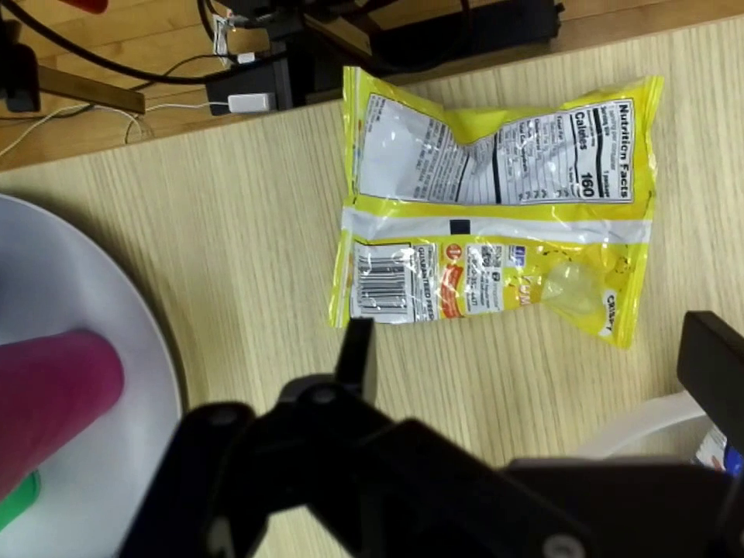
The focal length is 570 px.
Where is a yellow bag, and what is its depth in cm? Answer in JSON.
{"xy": [498, 225], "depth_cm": 27.0}
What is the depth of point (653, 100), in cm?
26.3
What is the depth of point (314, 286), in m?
0.329
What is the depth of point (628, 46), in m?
0.279
